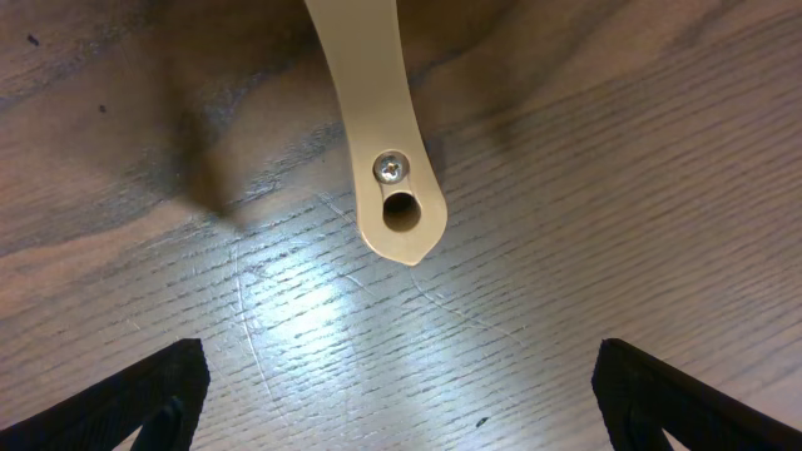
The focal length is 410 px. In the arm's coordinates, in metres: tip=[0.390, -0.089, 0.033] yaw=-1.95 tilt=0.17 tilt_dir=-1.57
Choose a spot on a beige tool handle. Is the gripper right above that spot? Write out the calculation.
Beige tool handle: pixel (402, 213)
Spot straight below the gripper: (376, 282)
Gap right in the image ~ 0.006 m
Gap up in the image ~ 0.028 m
Image right, in the arm's axes = (cos(yaw), sin(yaw)) = (cos(-1.95), sin(-1.95)) = (-0.370, -0.929)
Image up, in the arm's axes = (-sin(yaw), cos(yaw)) = (0.929, -0.370)
Move = gap right * image right + gap up * image up = 0.006 * (-0.370, -0.929) + 0.028 * (0.929, -0.370) = (0.024, -0.016) m
Goal = tip + move = (0.390, -0.089) + (0.024, -0.016) = (0.414, -0.105) m
Length of the move = sqrt(0.024**2 + (-0.016)**2) = 0.029 m
Lined up (within 0.02 m)? 0.029 >= 0.02, so no
